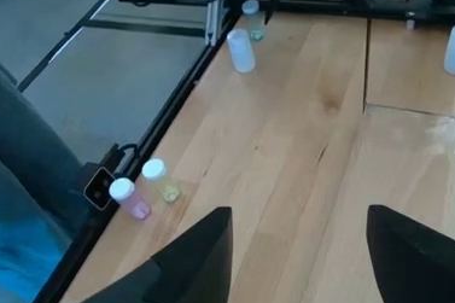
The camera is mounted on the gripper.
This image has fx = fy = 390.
Input: How far is the bottle near (153, 170) from where the picture was taken?
A. 45.4 cm B. 89.9 cm
Output: A
Input: Is the bottle near (153, 170) right of the gripper or left of it?
A. right B. left
Output: B
